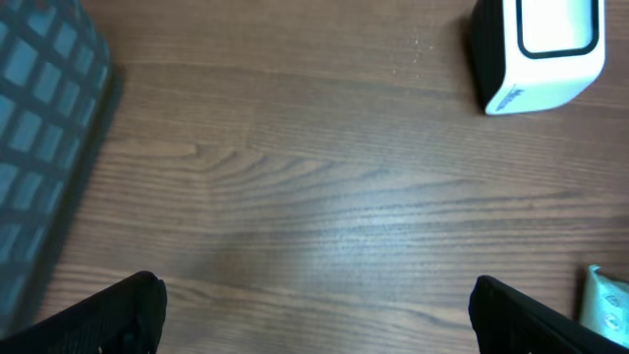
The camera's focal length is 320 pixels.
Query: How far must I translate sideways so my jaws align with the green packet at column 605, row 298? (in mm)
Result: right 237
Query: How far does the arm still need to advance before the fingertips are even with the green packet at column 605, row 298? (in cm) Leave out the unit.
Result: 11.8
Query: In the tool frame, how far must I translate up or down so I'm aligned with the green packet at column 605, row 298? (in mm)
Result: down 129
